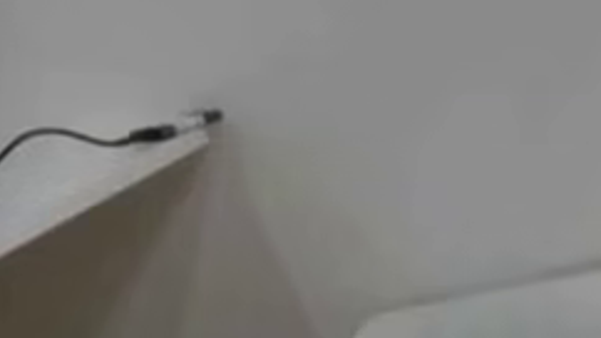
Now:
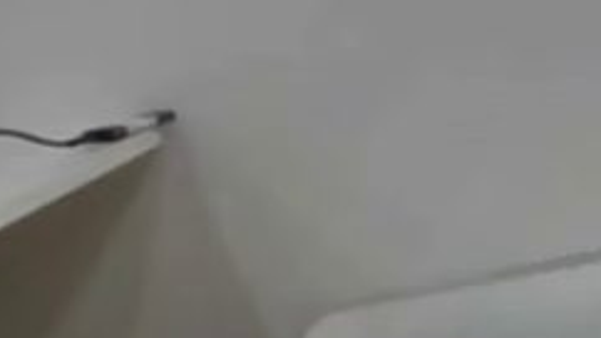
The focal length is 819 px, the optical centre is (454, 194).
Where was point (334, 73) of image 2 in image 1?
[381, 68]
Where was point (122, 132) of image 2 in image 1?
[171, 132]
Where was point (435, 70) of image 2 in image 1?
[485, 63]
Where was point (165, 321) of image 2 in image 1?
[212, 321]
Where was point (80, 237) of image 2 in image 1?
[128, 237]
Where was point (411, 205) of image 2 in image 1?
[460, 201]
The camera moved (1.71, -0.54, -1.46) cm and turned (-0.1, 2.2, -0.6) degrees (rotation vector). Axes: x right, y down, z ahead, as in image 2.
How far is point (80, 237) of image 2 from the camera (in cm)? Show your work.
Match in image 1: (128, 237)
Lens distortion: small
With the camera's turn undone = (128, 237) rotated by (0.1, -2.2, 0.6) degrees = (91, 233)
Disparity in x = 91 - 80 = 11 px
Pixels from centre = 91 - 454 = -363 px
Depth = (focal length * move right - pixels from centre * move ahead) / disparity = (819 * 1.71 - (-363) * (-1.46)) / 11 = (1400.49 - 529.98) / 11 = 870.51 / 11 = 79.1 cm
